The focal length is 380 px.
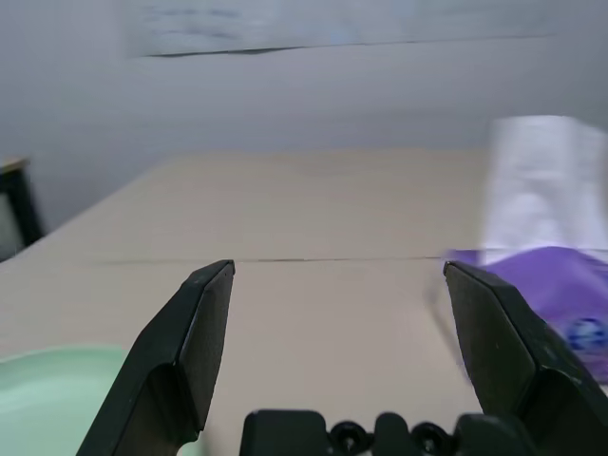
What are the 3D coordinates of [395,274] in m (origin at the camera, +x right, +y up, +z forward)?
(0.095, -0.046, 0.391)

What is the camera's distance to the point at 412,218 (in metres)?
0.53

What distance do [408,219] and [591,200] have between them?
0.26 metres

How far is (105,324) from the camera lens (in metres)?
0.33

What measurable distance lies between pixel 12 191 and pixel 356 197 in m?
0.99

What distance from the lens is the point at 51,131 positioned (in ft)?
4.72

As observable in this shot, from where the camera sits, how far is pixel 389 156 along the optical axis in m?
0.89

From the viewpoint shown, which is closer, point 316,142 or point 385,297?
point 385,297

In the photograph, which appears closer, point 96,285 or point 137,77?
point 96,285

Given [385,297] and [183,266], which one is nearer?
[385,297]

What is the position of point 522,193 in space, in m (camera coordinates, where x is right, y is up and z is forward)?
(0.154, 0.026, 0.263)

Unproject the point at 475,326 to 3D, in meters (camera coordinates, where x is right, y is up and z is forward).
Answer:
(0.045, -0.026, 0.099)

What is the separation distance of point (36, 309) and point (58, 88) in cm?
135.1

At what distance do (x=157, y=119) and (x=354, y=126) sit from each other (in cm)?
75.2

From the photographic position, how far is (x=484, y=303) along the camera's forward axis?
0.10m

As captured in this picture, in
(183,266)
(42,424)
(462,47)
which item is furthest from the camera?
(462,47)

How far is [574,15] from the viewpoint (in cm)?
124.4

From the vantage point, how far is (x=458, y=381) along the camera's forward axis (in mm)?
257

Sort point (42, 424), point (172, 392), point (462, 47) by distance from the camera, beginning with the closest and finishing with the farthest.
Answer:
1. point (172, 392)
2. point (42, 424)
3. point (462, 47)

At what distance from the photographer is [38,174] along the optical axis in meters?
1.52

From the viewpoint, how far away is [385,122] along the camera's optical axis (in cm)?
140.1

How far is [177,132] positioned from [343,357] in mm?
1349

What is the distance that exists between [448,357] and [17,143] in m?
1.78
